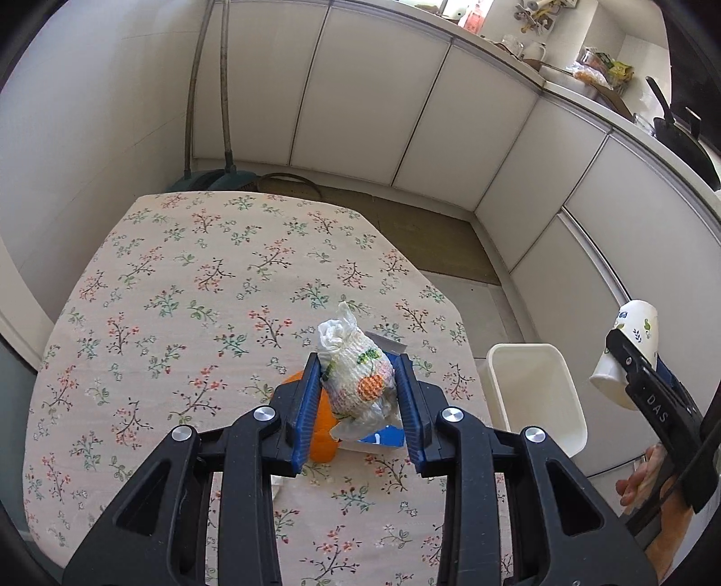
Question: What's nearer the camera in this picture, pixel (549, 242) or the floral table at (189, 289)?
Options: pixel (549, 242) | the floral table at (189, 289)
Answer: the floral table at (189, 289)

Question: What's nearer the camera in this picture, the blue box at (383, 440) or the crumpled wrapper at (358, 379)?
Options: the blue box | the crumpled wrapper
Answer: the crumpled wrapper

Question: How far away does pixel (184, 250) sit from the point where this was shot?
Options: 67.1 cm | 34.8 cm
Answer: 34.8 cm

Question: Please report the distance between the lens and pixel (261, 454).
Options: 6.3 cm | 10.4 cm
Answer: 6.3 cm

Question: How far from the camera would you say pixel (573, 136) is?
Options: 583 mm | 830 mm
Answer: 583 mm

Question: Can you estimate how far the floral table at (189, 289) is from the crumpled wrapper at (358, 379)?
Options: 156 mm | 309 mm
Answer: 309 mm

